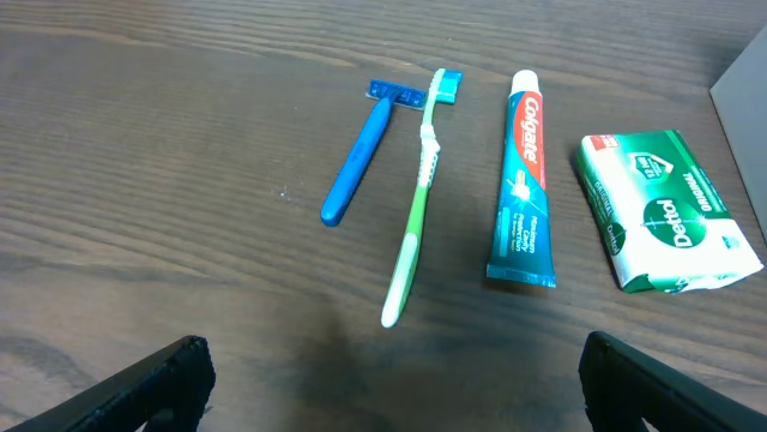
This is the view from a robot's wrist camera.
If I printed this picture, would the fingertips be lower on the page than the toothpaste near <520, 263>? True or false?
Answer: True.
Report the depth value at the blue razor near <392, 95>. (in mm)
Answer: 264
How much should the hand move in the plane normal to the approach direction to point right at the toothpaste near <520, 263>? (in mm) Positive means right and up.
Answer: 68, -35
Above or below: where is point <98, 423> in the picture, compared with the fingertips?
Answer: Below.
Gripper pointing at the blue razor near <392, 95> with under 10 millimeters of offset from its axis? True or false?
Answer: False.
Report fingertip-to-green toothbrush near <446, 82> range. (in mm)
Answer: 216
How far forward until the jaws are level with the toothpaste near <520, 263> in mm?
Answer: 95
